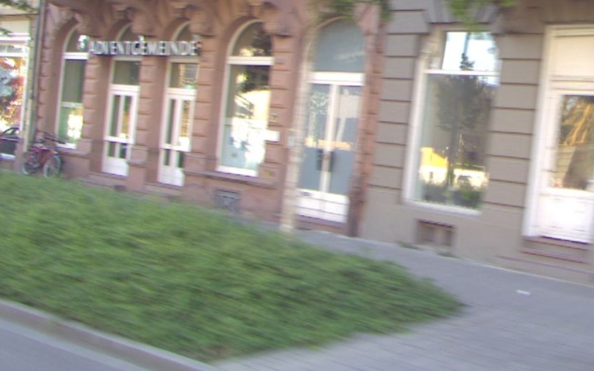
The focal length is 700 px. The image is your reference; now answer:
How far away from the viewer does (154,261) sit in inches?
255

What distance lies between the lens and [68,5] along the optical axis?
18567 mm

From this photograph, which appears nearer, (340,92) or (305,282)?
(305,282)

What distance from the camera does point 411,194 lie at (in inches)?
495

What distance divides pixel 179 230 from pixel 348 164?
6.86 metres

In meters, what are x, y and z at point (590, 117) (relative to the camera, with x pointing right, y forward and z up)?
(8.62, 19.49, 1.96)

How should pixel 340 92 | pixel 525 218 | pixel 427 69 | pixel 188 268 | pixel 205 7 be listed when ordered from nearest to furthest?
1. pixel 188 268
2. pixel 525 218
3. pixel 427 69
4. pixel 340 92
5. pixel 205 7

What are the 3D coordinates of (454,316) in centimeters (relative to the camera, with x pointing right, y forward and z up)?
(161, 699, -130)

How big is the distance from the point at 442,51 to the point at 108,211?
7097 mm

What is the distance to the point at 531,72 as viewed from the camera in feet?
35.1

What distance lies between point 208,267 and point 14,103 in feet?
59.6

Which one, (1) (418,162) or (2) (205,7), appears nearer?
(1) (418,162)

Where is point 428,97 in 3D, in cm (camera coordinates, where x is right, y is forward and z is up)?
(241, 1270, 157)

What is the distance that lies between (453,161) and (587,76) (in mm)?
4278

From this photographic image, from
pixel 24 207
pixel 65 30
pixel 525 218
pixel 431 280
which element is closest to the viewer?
pixel 431 280

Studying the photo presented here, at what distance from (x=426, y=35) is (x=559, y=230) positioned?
4.12m

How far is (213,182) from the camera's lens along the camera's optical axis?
15.9 m

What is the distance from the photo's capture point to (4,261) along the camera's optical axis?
6.94m

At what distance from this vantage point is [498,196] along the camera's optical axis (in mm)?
11045

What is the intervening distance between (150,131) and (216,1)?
11.6 feet

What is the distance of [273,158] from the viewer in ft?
48.2

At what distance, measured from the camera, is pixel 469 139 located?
575 inches

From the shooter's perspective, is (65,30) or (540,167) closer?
(540,167)
